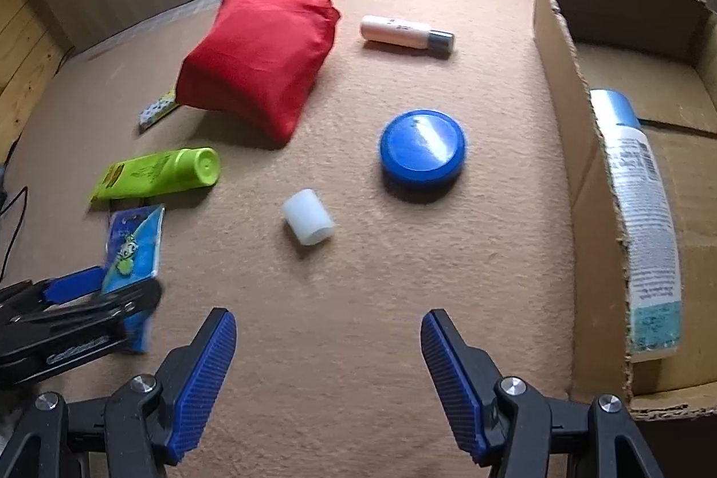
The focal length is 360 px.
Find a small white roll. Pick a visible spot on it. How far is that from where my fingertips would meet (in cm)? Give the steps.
Where the fingertips would meet: at (330, 321), depth ≈ 12.9 cm
Small white roll: at (308, 218), depth ≈ 19.4 cm
Forward = object depth - fingertip depth = 19.4 - 12.9 = 6.5 cm
Right of the fingertips ≈ -1.2 cm
Down from the fingertips ≈ -3.9 cm
Straight-line distance = sqrt(forward^2 + right^2 + down^2) = sqrt(6.5^2 + (-1.2)^2 + (-3.9)^2) = 7.7 cm
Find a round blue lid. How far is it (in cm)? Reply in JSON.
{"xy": [422, 155], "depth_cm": 18.5}
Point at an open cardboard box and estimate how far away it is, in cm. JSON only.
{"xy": [588, 192], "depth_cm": 12.6}
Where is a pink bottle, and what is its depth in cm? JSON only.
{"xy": [405, 35], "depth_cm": 22.8}
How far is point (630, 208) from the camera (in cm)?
11.8
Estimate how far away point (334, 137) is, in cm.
22.7
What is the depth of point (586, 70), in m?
0.180
